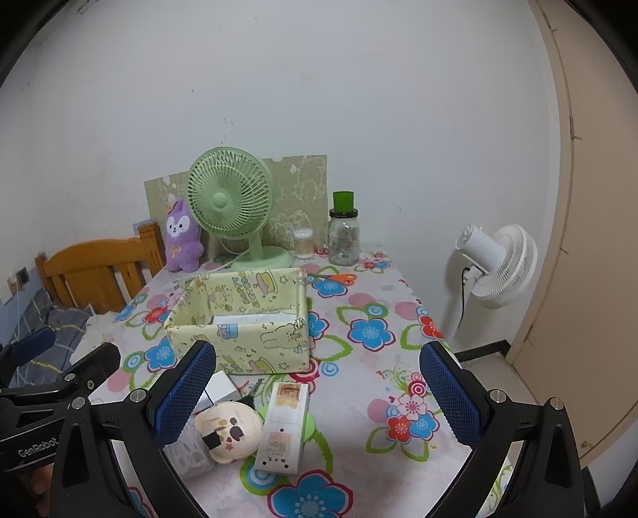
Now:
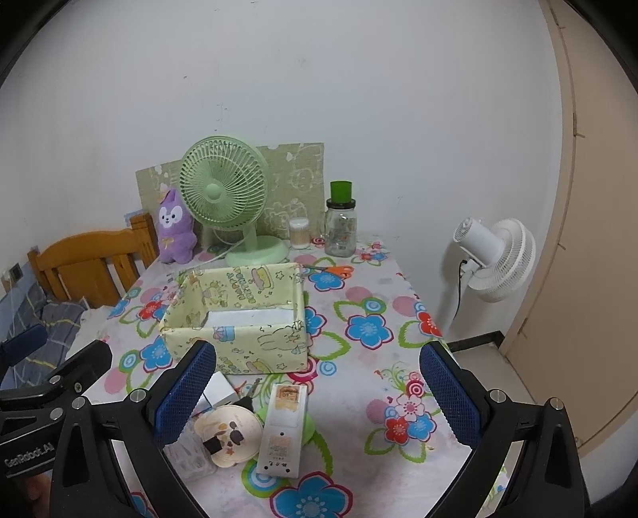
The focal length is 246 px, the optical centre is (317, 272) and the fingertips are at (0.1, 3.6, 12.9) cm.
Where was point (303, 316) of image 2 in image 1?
[305, 318]
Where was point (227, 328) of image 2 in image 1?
[230, 325]
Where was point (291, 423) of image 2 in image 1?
[292, 419]
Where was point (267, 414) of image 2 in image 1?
[268, 411]
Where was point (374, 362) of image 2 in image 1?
[376, 363]
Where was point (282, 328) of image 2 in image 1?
[284, 325]
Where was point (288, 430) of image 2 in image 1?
[288, 426]
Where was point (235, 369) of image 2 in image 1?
[237, 369]
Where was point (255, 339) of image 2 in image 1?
[257, 336]
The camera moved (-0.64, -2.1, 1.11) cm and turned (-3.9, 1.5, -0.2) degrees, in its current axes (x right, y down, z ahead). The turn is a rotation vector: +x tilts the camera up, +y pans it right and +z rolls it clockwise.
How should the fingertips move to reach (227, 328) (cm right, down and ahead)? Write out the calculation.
Match in image 1: (230, 325)
Lens distortion: small
With the camera's turn undone = (230, 325) rotated by (3.9, -1.5, 0.2) degrees = (224, 308)
Shift in y = 308 − 328 = -20 px
Pixels from centre = 308 − 272 = 36 px
Depth = (focal length × move down − pixels from centre × move ahead) ÷ shift = (246 × (-2.1) − 36 × 1.11) ÷ (-20) = (-516.6 − 39.96) ÷ (-20) = -556.56 ÷ (-20) = 27.8 cm
Right of the camera ≈ -10.9 cm
Down from the camera ≈ 6.7 cm
From the fingertips = (right, down, depth) − fingertips = (-10.9, 6.7, 27.8) − (0.1, 3.6, 12.9) = (-11.0, 3.1, 14.9) cm
Between the fingers? no
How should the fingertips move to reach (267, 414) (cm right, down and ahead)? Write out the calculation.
Match in image 1: (268, 411)
Lens distortion: too large to triangulate
Estimated depth ≈ 24.7 cm
Right of the camera ≈ -5.8 cm
Down from the camera ≈ 16.5 cm
From the fingertips = (right, down, depth) − fingertips = (-5.8, 16.5, 24.7) − (0.1, 3.6, 12.9) = (-5.9, 12.9, 11.8) cm
Between the fingers? no
